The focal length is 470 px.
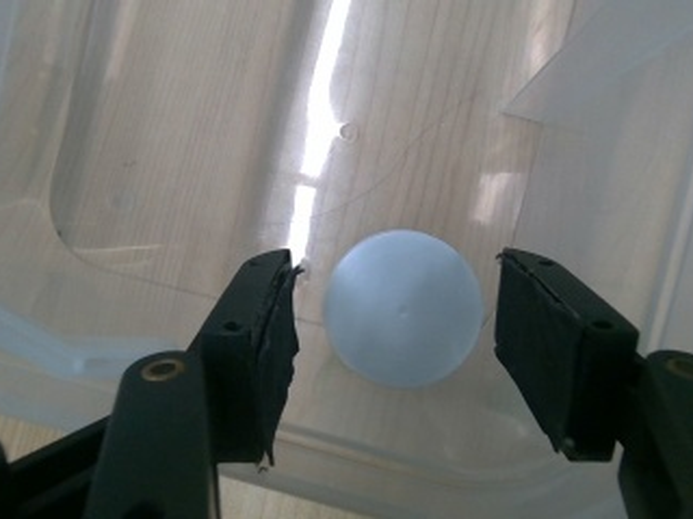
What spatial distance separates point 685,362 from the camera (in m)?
0.066

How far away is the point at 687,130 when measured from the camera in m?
0.166

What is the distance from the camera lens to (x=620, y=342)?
0.222ft

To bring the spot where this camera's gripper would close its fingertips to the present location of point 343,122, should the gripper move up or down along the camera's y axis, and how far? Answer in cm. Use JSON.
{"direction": "up", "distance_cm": 5.8}

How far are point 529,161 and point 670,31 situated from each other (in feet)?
0.219

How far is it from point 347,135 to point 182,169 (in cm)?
6.3

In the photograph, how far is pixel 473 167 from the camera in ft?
0.562

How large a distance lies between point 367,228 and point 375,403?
66 millimetres

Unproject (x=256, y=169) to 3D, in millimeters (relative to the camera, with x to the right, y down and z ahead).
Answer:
(-34, -34, 176)

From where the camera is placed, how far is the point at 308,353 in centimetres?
17.8

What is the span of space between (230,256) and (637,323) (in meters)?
0.152

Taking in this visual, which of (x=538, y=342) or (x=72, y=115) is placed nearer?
(x=538, y=342)

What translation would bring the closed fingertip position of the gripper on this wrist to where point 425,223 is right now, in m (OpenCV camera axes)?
(0.019, -0.021, 0.060)

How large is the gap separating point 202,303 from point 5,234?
83 mm

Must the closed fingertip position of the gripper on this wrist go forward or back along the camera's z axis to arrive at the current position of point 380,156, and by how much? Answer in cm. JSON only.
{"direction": "forward", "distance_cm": 6.0}

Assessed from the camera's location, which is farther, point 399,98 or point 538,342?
point 399,98

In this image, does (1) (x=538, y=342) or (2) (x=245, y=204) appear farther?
(2) (x=245, y=204)

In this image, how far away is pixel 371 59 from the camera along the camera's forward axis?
172 millimetres

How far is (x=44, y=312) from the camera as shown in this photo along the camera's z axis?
7.24 inches

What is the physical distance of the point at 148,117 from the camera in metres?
0.178

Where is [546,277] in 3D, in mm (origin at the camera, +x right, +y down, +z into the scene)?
(37, 3, 86)

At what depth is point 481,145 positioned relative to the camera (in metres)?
0.171

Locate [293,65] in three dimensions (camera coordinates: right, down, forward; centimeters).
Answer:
(-2.0, -7.2, 17.4)

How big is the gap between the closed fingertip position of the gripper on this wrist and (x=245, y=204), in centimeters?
8.4

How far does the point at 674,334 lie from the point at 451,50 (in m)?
0.131
